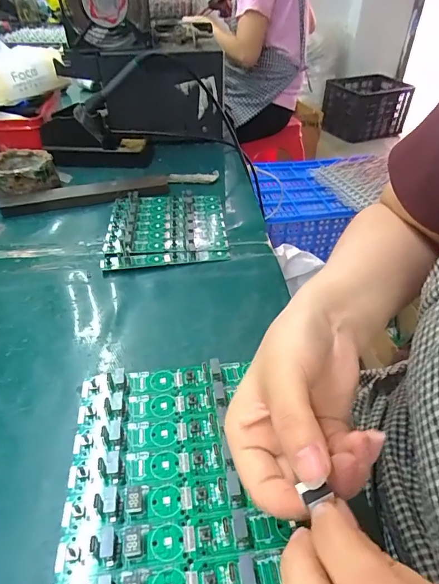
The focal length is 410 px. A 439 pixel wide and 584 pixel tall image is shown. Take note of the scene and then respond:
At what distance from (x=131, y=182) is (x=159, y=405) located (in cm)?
35.2

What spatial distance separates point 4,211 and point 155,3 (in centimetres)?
231.3

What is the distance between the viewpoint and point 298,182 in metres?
1.343

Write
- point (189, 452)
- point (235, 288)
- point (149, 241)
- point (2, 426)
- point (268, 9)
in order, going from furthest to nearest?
point (268, 9)
point (149, 241)
point (235, 288)
point (2, 426)
point (189, 452)

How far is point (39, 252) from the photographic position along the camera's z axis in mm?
455

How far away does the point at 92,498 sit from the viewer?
0.238 metres

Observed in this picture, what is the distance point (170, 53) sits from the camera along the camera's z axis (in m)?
0.611

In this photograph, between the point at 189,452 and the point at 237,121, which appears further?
the point at 237,121

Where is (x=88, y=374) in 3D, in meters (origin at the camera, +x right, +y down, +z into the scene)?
(-0.106, 0.067, 0.329)

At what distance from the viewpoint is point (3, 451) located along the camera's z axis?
276 millimetres

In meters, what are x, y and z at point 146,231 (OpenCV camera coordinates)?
(-0.086, -0.071, 0.481)

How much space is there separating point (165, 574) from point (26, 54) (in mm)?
722

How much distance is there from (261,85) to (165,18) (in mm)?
1383

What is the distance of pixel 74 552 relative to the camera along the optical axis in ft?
0.710

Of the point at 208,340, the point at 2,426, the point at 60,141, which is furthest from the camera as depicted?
the point at 60,141

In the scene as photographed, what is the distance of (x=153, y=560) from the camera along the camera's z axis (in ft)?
0.704

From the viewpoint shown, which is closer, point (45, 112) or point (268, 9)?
point (45, 112)

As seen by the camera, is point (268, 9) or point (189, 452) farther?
point (268, 9)

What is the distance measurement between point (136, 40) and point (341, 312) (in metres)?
0.579

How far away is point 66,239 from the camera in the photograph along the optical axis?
0.474 meters

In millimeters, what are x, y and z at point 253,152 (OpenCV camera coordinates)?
(126, -519, 1512)

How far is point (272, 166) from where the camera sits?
1407mm

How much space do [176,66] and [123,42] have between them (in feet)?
0.284
